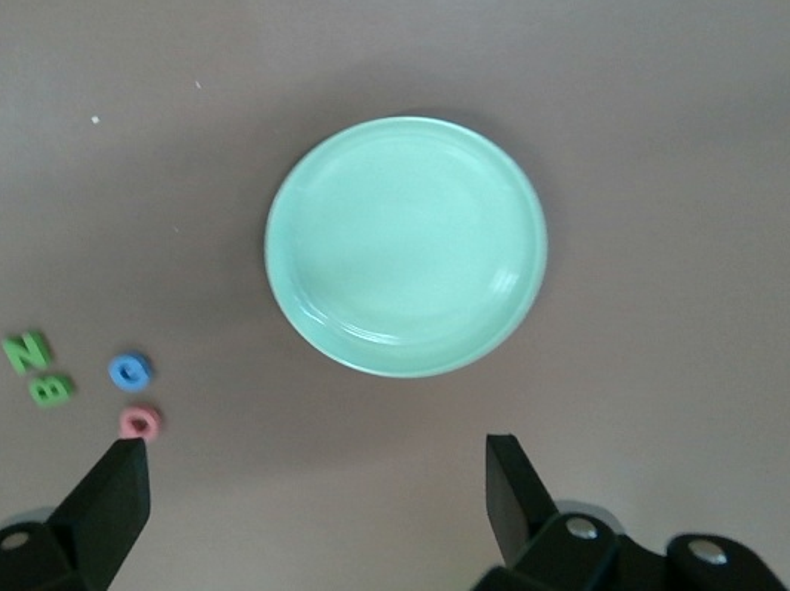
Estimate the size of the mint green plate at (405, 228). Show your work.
Actual size ≈ 19.9 cm
Edges: (266, 247), (546, 247)
Size in the image = 546 - 266 = 280 px
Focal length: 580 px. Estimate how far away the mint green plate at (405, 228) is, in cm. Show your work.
Depth = focal length · actual size / size in the image = 580 · 19.9 / 280 = 41.2 cm
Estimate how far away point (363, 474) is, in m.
0.507
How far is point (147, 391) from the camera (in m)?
0.487
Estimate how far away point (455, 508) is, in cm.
51.5
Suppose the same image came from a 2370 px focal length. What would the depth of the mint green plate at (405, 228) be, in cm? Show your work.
Depth = focal length · actual size / size in the image = 2370 · 19.9 / 280 = 168.4 cm
